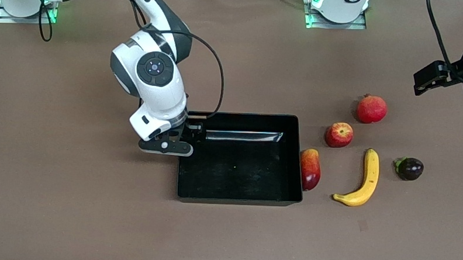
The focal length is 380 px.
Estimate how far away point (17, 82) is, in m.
1.187
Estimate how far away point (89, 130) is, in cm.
113.8
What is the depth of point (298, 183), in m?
1.020
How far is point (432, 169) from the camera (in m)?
1.094
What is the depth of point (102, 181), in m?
1.085
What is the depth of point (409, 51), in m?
1.222
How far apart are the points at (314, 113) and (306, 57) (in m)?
0.194
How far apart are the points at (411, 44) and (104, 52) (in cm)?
98.6
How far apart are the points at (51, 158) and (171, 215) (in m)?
0.388
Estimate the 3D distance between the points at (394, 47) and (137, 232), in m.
0.998
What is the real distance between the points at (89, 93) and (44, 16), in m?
0.343
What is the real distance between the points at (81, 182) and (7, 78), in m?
0.422
